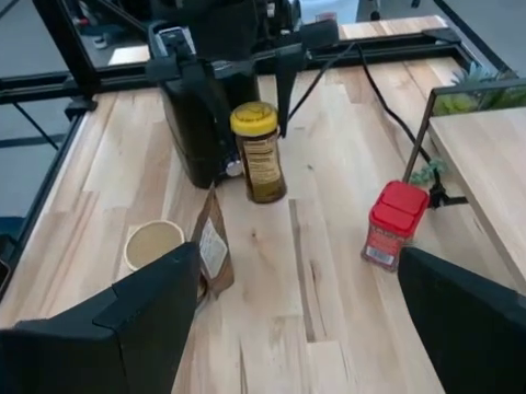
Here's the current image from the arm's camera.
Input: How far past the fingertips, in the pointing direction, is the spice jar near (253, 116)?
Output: 259 millimetres forward.
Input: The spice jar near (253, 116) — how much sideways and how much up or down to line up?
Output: Shift 26 millimetres left and 9 millimetres up.
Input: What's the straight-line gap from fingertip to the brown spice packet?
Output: It's 255 millimetres.
